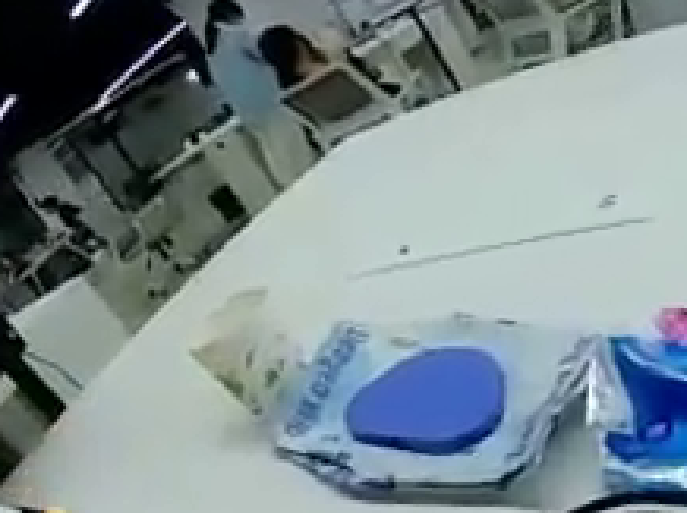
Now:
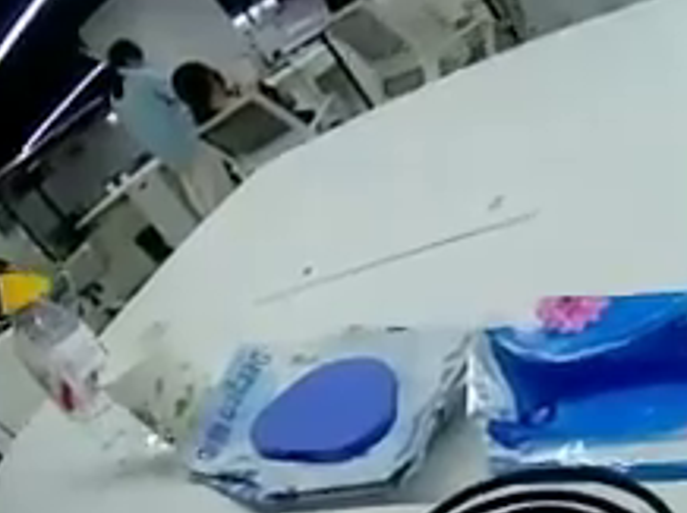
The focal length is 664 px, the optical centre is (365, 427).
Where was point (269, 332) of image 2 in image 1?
[366, 310]
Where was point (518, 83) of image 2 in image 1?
[620, 79]
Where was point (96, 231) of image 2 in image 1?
[169, 185]
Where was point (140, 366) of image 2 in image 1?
[232, 334]
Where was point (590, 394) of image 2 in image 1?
out of view
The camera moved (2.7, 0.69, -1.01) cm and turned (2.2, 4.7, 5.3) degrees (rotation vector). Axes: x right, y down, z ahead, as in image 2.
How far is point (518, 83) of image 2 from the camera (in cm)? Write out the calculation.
Match in image 1: (620, 79)
Lens distortion: too large to triangulate
Depth: about 71.5 cm
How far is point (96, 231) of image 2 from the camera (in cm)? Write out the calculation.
Match in image 1: (169, 185)
Lens distortion: too large to triangulate
Depth: about 466.9 cm
